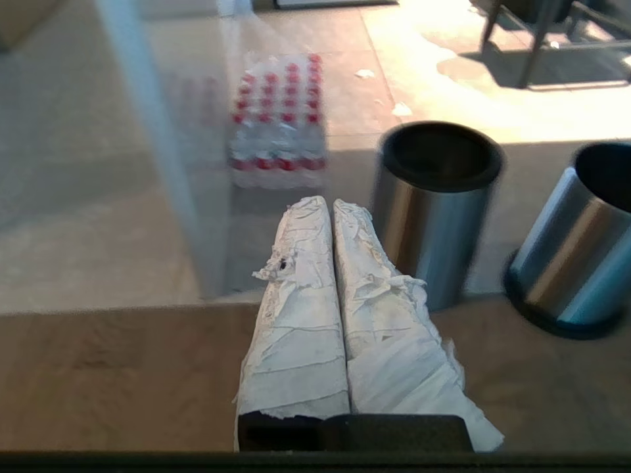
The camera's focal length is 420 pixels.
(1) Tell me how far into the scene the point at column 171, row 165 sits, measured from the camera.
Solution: I'd estimate 25.7 inches.
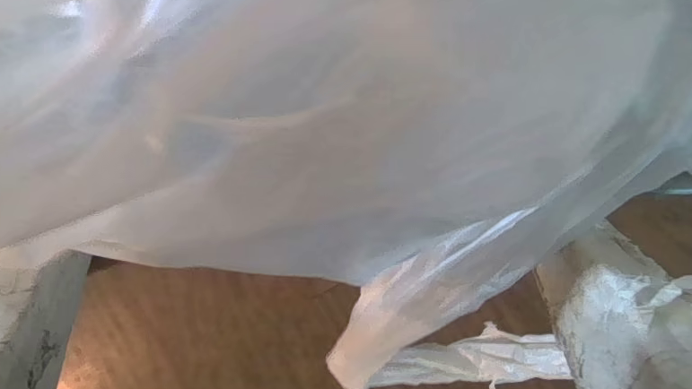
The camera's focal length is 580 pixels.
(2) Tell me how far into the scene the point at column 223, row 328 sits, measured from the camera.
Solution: I'd estimate 18.1 inches.
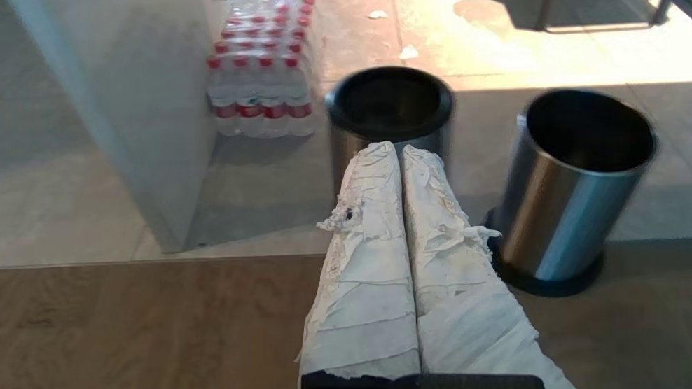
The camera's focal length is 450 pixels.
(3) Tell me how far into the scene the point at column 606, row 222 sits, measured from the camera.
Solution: I'd estimate 27.7 inches.
